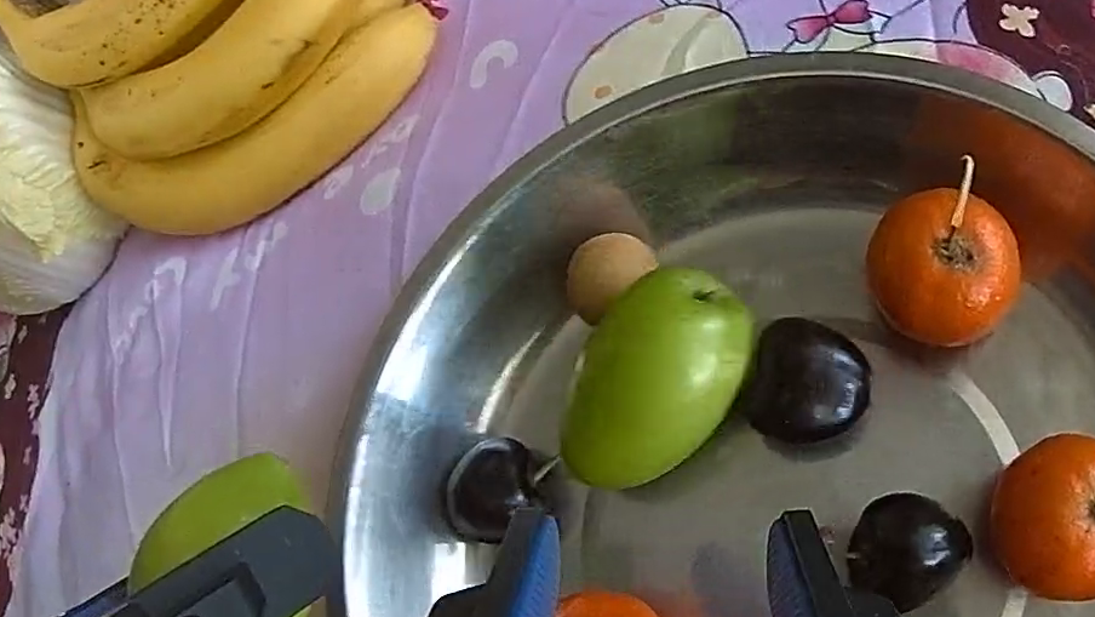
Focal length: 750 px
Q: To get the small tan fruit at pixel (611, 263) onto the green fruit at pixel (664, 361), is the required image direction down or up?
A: Down
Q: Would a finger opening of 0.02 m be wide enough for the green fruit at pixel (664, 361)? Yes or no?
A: No
